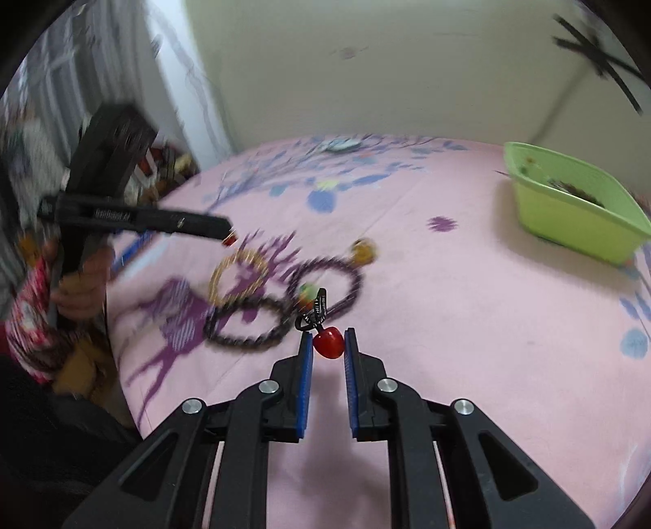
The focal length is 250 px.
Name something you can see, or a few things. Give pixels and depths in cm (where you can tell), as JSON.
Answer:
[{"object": "dark bead bracelet", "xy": [245, 324]}, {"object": "red bead charm", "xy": [328, 345], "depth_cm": 11.7}]

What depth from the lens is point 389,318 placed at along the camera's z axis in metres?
0.153

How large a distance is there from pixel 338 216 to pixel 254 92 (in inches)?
24.50

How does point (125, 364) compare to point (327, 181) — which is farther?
point (327, 181)

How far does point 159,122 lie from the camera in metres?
0.701

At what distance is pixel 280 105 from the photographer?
0.571 m

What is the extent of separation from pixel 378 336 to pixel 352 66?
0.544 meters

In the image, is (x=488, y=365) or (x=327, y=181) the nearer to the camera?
(x=488, y=365)

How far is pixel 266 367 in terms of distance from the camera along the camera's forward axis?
14.7 centimetres

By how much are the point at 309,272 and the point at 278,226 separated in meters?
0.096

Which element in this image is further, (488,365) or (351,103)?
(351,103)

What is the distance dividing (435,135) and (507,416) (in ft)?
1.651

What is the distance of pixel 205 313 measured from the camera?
0.651 ft

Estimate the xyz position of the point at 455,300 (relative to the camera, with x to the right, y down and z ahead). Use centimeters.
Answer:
(8.4, 1.6, 14.8)

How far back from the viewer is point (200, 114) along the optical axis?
2.179 feet

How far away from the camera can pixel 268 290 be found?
198mm

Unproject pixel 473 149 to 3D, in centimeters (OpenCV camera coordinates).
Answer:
(27.4, -23.7, 36.3)

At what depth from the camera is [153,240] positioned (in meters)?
0.367
